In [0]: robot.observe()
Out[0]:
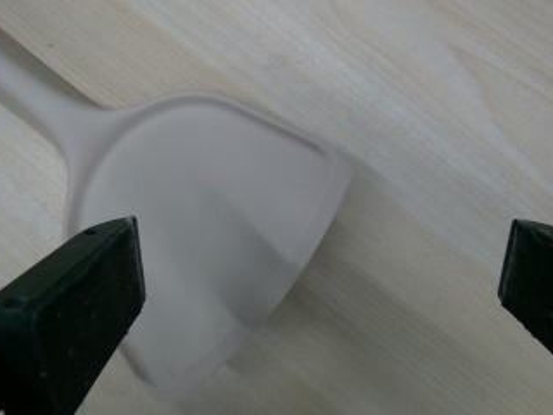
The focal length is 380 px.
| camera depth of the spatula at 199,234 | 15.7cm |
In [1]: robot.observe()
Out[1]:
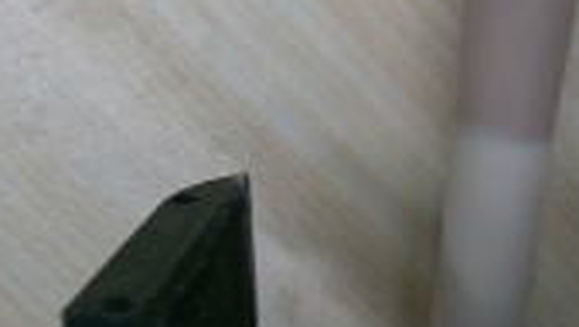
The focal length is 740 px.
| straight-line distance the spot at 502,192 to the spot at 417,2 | 3.3cm |
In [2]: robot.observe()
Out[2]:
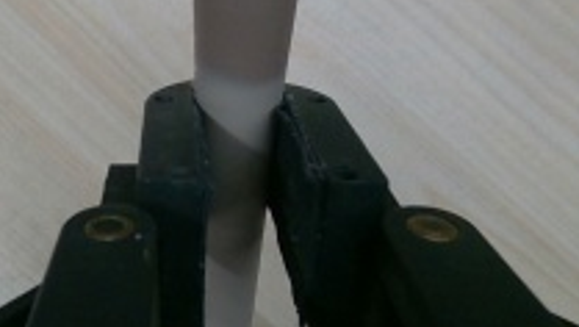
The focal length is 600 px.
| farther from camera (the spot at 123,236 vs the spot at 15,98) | The spot at 15,98 |
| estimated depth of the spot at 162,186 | 7.4cm |
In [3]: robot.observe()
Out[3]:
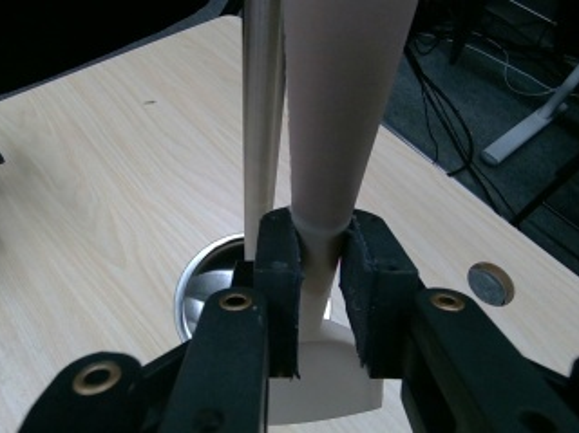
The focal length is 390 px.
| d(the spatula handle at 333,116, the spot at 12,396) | 37.5cm |
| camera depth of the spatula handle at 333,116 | 6.4cm |
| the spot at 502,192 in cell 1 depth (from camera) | 11.0cm |
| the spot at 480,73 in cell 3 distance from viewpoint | 164.4cm |
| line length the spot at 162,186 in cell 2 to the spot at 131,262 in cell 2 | 1.1cm |
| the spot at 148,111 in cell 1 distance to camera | 12.7cm |
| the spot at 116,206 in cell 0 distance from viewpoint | 16.1cm |
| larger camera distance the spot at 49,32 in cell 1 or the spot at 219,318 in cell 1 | The spot at 49,32 in cell 1 |
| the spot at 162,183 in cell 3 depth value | 43.8cm |
